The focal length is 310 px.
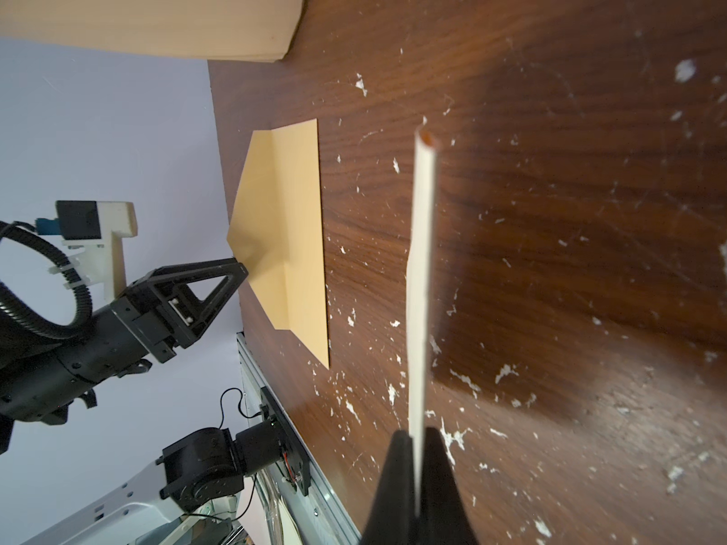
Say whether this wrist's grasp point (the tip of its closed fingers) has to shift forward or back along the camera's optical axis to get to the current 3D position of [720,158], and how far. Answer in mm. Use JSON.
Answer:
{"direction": "back", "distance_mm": 19}

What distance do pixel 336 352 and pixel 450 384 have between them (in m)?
0.13

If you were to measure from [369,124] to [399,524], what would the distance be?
19.9 centimetres

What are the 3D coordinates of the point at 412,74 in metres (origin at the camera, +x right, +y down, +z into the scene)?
(0.028, -0.101, 0.166)

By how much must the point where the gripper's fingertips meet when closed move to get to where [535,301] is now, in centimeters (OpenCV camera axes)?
(6.3, -3.9, 2.9)

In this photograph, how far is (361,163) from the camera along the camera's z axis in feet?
0.71

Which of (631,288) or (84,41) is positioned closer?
(631,288)

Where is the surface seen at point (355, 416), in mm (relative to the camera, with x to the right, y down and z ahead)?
(-5, 114, 263)

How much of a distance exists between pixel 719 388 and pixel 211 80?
75.1cm

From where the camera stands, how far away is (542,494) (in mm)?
129

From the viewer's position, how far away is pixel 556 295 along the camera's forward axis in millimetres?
116

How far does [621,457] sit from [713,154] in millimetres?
99

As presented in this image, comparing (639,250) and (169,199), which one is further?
(169,199)

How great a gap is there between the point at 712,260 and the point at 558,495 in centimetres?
10.5

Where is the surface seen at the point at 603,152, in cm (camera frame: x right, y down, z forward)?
(8.4, -3.9, 9.8)

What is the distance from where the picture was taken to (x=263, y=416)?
0.54 m

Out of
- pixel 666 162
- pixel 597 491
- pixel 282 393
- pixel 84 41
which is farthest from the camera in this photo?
pixel 282 393

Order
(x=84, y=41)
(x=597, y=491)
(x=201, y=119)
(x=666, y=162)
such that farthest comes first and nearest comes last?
(x=201, y=119) → (x=84, y=41) → (x=597, y=491) → (x=666, y=162)

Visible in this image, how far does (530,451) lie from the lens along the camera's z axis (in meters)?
0.13

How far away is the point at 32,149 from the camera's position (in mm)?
554

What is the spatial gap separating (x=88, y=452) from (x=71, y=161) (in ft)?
1.73

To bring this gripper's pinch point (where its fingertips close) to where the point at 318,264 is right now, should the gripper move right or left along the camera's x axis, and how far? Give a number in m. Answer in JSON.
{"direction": "left", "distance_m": 0.050}

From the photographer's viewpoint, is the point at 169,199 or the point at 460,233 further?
the point at 169,199

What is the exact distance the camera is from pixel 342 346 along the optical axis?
268 millimetres

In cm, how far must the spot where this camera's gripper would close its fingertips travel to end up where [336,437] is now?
23.2

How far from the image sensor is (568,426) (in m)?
0.12

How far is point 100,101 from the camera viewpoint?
575 millimetres
